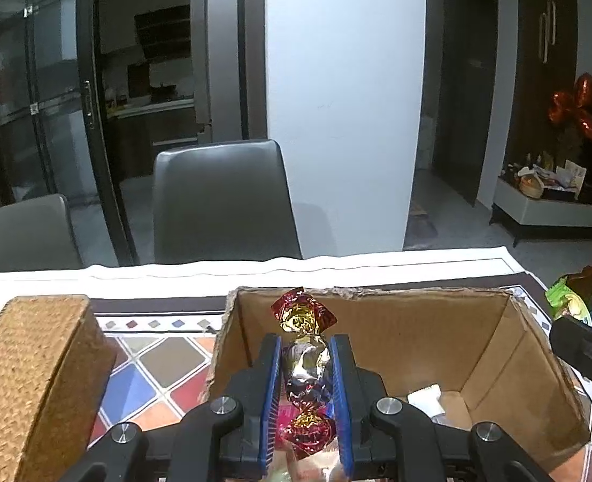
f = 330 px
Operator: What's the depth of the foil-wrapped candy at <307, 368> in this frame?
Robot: 4.1 inches.
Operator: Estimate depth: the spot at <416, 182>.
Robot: 118.8 inches.
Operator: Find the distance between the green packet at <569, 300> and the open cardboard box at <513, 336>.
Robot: 5.4 inches.
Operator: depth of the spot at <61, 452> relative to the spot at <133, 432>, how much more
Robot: 5.6 inches.
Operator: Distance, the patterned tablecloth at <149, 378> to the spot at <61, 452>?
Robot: 5.9 inches.
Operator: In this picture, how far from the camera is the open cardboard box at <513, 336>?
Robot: 8.8 inches.
